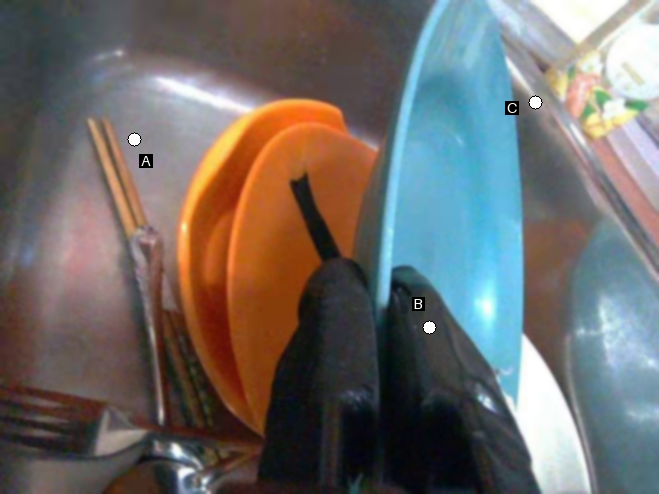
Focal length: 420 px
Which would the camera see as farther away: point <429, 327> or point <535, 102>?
point <535, 102>

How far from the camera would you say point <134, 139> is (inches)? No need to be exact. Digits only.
9

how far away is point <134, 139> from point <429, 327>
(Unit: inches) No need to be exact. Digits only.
9

